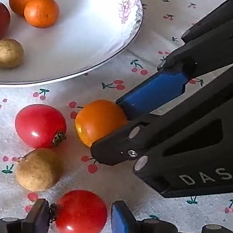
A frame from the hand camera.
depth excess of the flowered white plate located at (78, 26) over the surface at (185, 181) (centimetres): 16
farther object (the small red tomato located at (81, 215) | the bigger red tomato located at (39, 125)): bigger red tomato
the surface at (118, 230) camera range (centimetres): 12
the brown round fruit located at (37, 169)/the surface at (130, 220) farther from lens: brown round fruit located at (37, 169)
